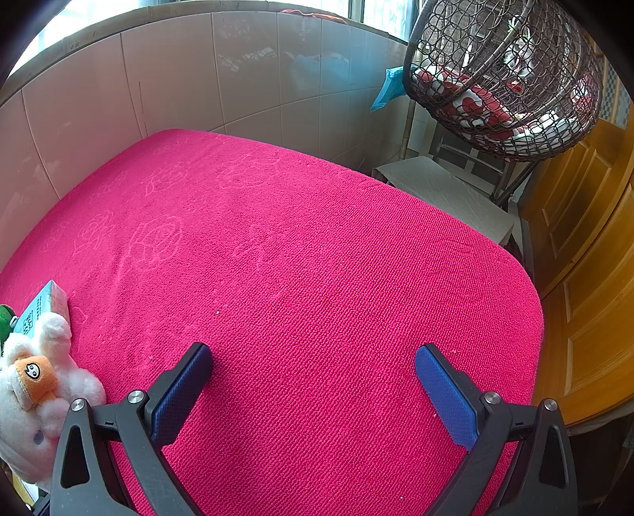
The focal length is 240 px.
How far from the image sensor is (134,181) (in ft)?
0.722

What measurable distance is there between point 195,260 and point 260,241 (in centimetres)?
4.7

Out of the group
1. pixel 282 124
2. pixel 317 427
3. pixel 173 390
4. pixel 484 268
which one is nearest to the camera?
pixel 173 390

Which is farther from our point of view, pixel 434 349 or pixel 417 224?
pixel 417 224

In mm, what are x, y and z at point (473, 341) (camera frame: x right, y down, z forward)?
(93, 39, 115)

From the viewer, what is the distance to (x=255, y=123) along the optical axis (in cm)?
52.1

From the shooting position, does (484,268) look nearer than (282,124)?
Yes

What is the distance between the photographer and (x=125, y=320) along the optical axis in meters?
0.121

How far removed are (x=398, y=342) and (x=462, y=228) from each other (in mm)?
118

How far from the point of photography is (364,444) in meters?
0.089

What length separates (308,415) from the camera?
0.320ft

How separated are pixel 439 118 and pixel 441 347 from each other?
86.3cm

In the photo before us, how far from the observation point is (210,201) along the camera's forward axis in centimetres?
18.8

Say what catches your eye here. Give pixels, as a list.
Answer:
- pale blue box [44,308]
- wooden door [594,246]
- tiled wall [178,72]
- wicker hanging chair [503,76]

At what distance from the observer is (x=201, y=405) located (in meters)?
0.097

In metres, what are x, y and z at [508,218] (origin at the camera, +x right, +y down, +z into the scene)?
(0.866, -0.246, 0.809)

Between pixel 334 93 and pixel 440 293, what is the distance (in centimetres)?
84.8

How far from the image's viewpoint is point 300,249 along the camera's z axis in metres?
0.155
